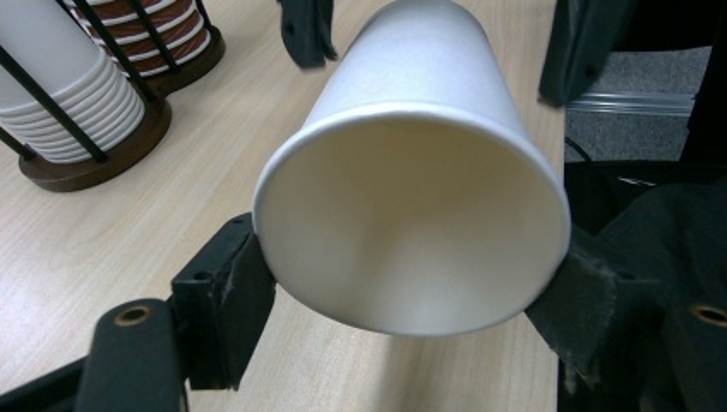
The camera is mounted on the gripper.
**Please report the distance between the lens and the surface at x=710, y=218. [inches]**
9.7 inches.

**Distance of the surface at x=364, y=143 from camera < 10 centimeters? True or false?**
True.

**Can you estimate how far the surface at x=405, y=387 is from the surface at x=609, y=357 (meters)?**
0.091 meters.

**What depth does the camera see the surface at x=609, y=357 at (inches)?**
2.6 inches.

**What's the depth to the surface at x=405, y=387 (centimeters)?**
14.2 centimeters.

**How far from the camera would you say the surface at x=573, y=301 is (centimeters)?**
7.2 centimeters.

